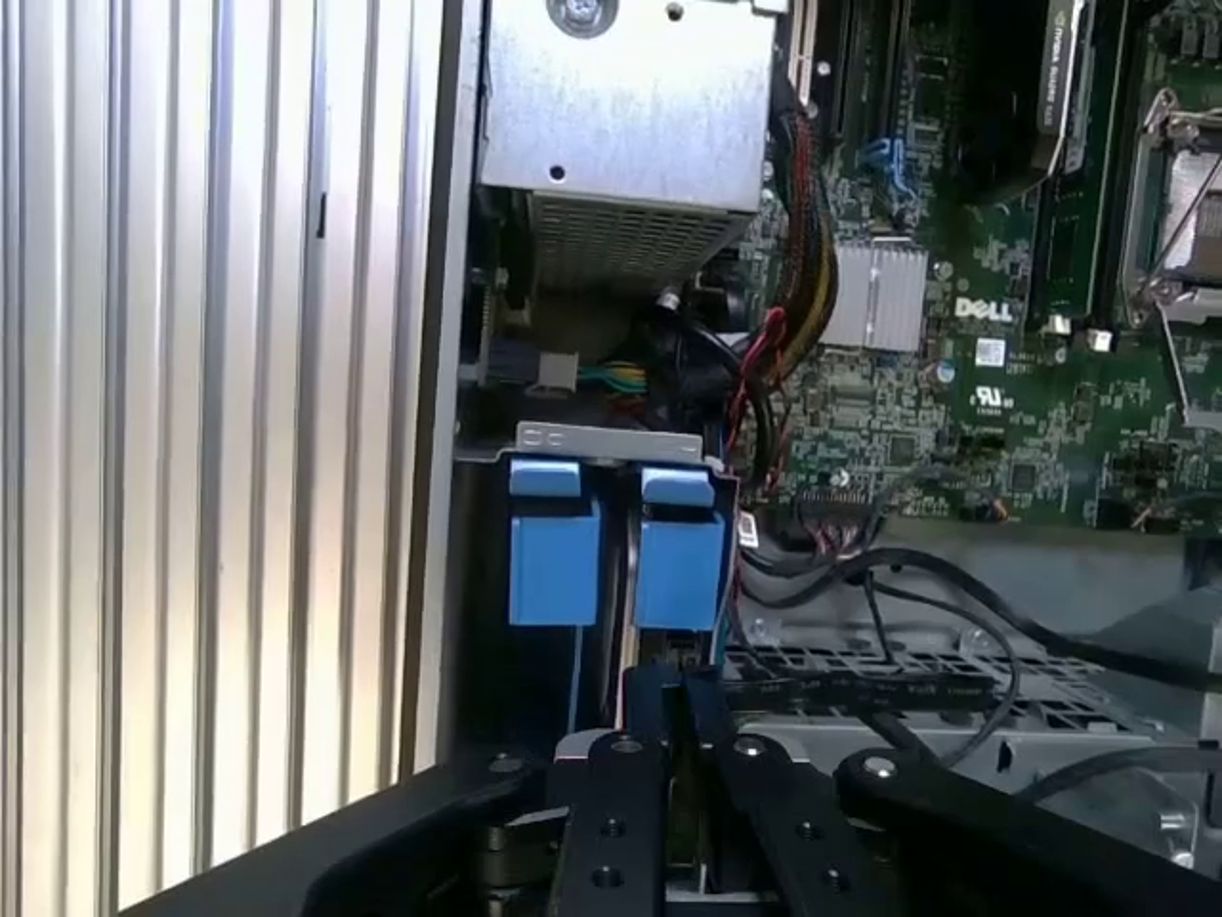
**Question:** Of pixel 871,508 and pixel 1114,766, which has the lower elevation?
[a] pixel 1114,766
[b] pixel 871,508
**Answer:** b

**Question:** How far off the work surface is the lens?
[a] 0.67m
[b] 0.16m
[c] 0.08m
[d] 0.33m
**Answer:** d

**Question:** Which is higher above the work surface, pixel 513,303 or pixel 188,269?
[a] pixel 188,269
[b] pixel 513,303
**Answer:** b

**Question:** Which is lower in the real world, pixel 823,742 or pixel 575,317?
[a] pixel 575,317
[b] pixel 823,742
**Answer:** a

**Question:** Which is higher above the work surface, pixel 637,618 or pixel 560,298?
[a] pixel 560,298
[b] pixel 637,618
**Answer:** b

